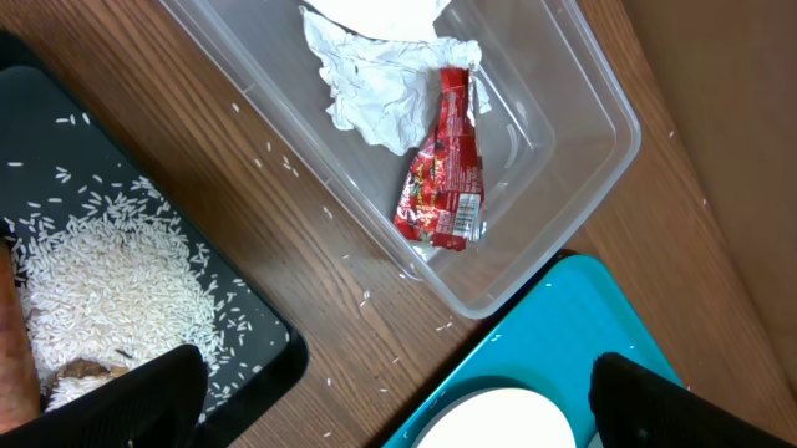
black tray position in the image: (269, 342)
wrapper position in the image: (445, 168)
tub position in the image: (585, 162)
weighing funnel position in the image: Not visible.
